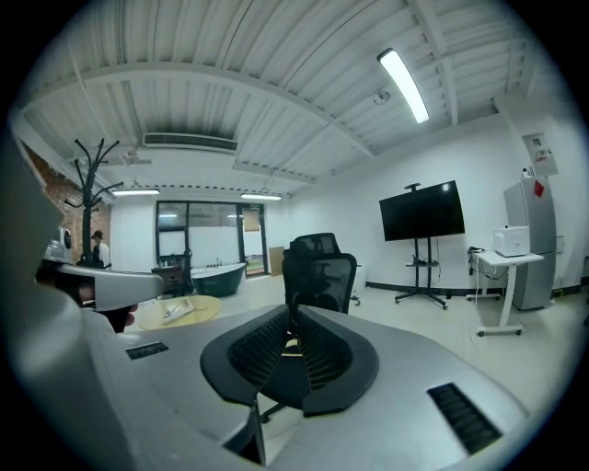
* **depth reading for the surface at (408, 273):** 2.91 metres
* **depth reading for the surface at (332, 195):** 5.04 metres
* **depth reading for the surface at (387, 283):** 3.36 metres
* **depth reading for the surface at (294, 135):** 3.02 metres
* **depth reading for the surface at (271, 232):** 7.27 metres
* **depth reading for the surface at (319, 124):** 2.67 metres
